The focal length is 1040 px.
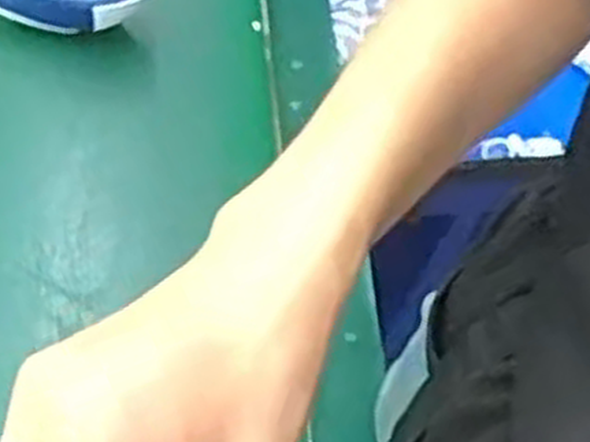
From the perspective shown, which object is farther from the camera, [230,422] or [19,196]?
[19,196]

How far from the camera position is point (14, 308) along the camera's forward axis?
2.056ft

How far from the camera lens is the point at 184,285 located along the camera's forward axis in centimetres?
31.3

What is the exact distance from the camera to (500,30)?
14.97 inches

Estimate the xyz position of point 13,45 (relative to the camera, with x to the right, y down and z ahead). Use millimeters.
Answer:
(-208, -131, 752)

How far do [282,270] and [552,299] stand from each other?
13.9cm

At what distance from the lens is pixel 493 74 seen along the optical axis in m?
0.378

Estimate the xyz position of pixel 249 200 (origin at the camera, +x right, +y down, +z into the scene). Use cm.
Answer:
(-1.5, -0.7, 34.3)

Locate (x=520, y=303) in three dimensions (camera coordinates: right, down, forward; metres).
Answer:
(0.088, 0.033, 0.437)

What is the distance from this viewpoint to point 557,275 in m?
0.412

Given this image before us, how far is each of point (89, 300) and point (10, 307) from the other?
0.162 ft

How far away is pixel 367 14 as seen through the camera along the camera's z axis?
41.41 inches

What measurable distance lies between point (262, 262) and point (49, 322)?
0.340m

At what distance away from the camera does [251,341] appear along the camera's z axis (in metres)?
0.290

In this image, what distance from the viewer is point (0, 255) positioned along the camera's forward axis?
64.2cm

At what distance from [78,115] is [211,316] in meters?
0.457

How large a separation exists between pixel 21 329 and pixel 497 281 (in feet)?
0.983

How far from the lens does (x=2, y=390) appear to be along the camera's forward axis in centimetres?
60.5

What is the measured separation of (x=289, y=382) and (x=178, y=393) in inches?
1.26
